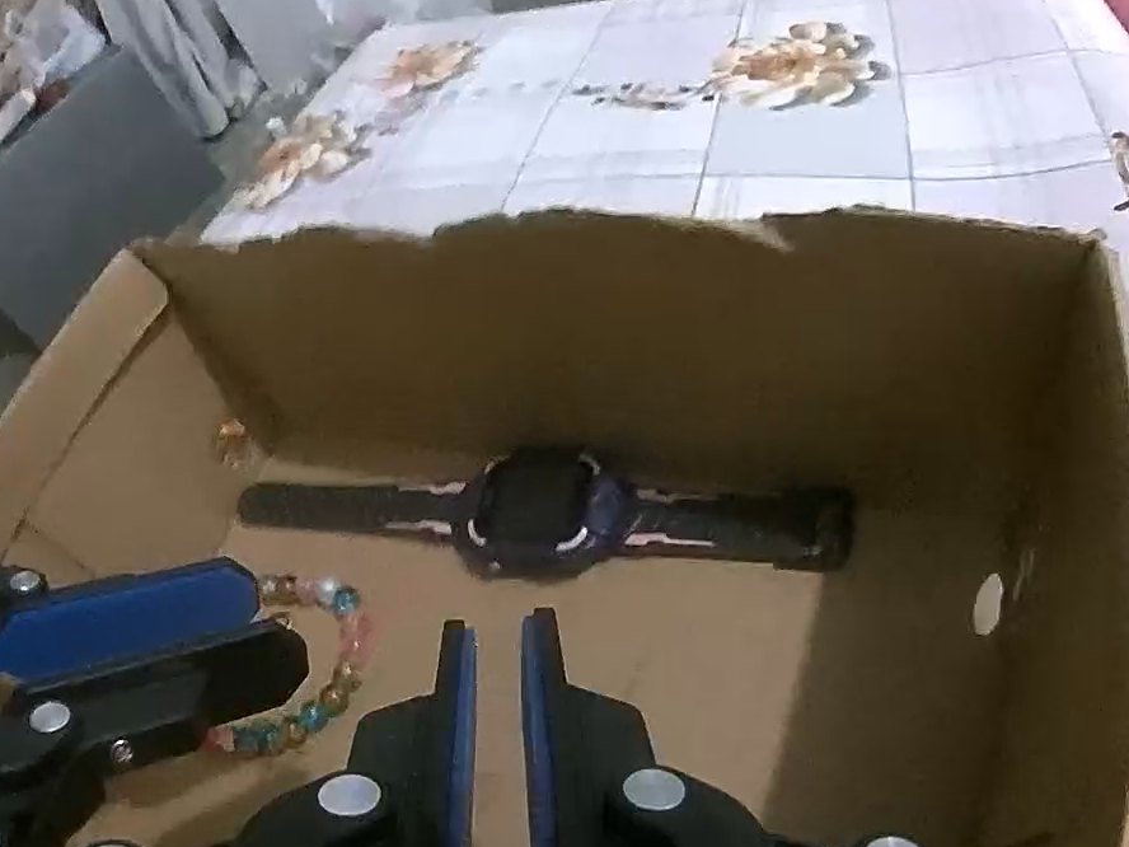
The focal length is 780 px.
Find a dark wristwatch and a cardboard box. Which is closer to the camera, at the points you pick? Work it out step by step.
Dark wristwatch: at (537, 510), depth: about 24.1 cm
Cardboard box: at (932, 366), depth: about 16.0 cm
Compare the depths: 16.0 < 24.1
Closer: cardboard box
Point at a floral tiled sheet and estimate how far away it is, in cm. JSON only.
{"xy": [982, 85], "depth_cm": 29.1}
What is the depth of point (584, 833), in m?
0.077
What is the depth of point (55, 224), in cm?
133.9
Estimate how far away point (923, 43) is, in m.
0.331
